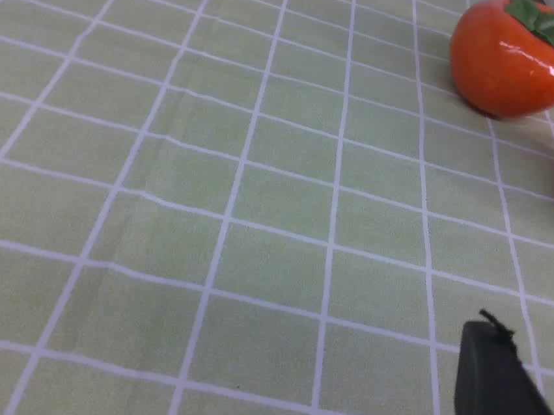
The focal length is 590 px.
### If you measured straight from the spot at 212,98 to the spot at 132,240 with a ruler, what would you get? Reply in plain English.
0.101 meters or so.

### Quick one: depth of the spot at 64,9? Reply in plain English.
Approximately 0.316 meters.

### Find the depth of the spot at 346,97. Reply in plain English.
I'd estimate 0.331 meters.

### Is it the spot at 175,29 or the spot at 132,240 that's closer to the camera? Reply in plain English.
That's the spot at 132,240.

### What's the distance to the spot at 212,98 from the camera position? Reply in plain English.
0.300 meters or so.

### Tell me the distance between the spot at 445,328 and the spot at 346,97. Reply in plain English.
Roughly 0.151 meters.

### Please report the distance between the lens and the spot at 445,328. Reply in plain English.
Somewhere near 0.234 meters.

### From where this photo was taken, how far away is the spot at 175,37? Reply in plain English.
The camera is 0.326 meters from the spot at 175,37.

